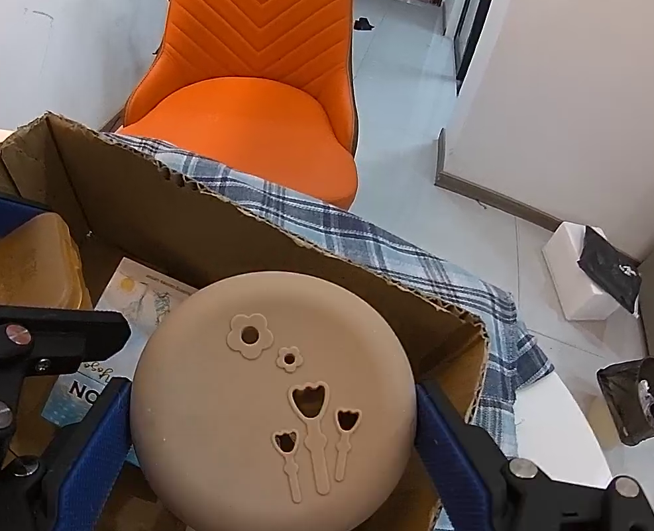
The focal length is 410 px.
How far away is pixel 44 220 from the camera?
130 millimetres

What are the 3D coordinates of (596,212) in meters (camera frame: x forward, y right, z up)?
(1.296, 1.036, 0.201)

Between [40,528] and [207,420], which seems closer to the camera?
[40,528]

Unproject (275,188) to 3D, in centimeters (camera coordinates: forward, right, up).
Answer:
(28.5, -3.6, 5.5)

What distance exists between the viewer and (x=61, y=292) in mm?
108

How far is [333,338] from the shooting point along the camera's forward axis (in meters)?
0.109

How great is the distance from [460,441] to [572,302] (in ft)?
4.385

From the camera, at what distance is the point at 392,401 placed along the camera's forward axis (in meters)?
0.102

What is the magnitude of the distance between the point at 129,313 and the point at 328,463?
119 mm

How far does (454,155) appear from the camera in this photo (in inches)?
53.73

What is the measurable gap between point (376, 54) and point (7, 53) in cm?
190.0

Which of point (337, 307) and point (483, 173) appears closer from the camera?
point (337, 307)

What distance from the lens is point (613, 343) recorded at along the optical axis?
1167mm

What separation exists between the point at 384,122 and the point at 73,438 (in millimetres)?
1748

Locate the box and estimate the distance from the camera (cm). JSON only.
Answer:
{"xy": [112, 177], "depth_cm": 15.5}

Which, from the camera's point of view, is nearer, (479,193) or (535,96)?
(535,96)

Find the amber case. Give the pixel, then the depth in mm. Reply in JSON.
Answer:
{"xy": [33, 270], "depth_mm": 113}

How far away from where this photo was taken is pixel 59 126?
143 millimetres

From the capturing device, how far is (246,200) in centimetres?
25.6

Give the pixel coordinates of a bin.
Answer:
(639, 402)
